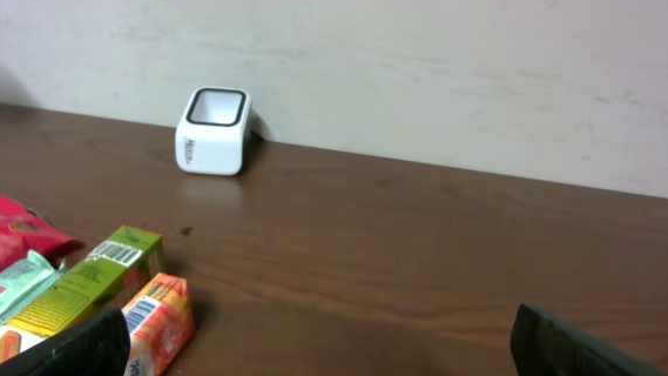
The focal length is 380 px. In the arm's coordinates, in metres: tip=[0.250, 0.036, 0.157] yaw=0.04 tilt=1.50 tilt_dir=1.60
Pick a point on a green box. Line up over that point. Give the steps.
Green box: pixel (89, 287)
Spot straight below the gripper: below the picture
Error right in the picture ≈ -0.141 m
Error up in the picture ≈ 0.122 m
Picture right, in the arm's axes = (cos(yaw), sin(yaw)) = (cos(0.04), sin(0.04)) = (0.999, 0.040)
Picture up, in the arm's axes = (-sin(yaw), cos(yaw)) = (-0.040, 0.999)
Move = error right * picture right + error up * picture up = -0.141 * (0.999, 0.040) + 0.122 * (-0.040, 0.999) = (-0.146, 0.116) m
Goal = tip + move = (0.250, 0.036) + (-0.146, 0.116) = (0.104, 0.152) m
Length of the move = sqrt((-0.146)^2 + 0.116^2) = 0.186 m
Lined up to begin with (within 0.02 m)? 0.186 >= 0.02, so no
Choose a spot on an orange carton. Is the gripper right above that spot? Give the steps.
Orange carton: pixel (155, 334)
Spot straight below the gripper: below the picture
Error right in the picture ≈ -0.093 m
Error up in the picture ≈ 0.101 m
Picture right, in the arm's axes = (cos(yaw), sin(yaw)) = (cos(0.04), sin(0.04)) = (0.999, 0.040)
Picture up, in the arm's axes = (-sin(yaw), cos(yaw)) = (-0.040, 0.999)
Move = error right * picture right + error up * picture up = -0.093 * (0.999, 0.040) + 0.101 * (-0.040, 0.999) = (-0.097, 0.097) m
Goal = tip + move = (0.250, 0.036) + (-0.097, 0.097) = (0.153, 0.133) m
Length of the move = sqrt((-0.097)^2 + 0.097^2) = 0.137 m
Lined up (within 0.02 m)? 0.137 >= 0.02, so no
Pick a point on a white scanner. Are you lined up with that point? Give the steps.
White scanner: pixel (215, 132)
Spot straight below the gripper: below the picture
Error right in the picture ≈ -0.123 m
Error up in the picture ≈ 0.401 m
Picture right, in the arm's axes = (cos(yaw), sin(yaw)) = (cos(0.04), sin(0.04)) = (0.999, 0.040)
Picture up, in the arm's axes = (-sin(yaw), cos(yaw)) = (-0.040, 0.999)
Move = error right * picture right + error up * picture up = -0.123 * (0.999, 0.040) + 0.401 * (-0.040, 0.999) = (-0.139, 0.396) m
Goal = tip + move = (0.250, 0.036) + (-0.139, 0.396) = (0.111, 0.432) m
Length of the move = sqrt((-0.139)^2 + 0.396^2) = 0.420 m
Lined up (within 0.02 m)? 0.420 >= 0.02, so no
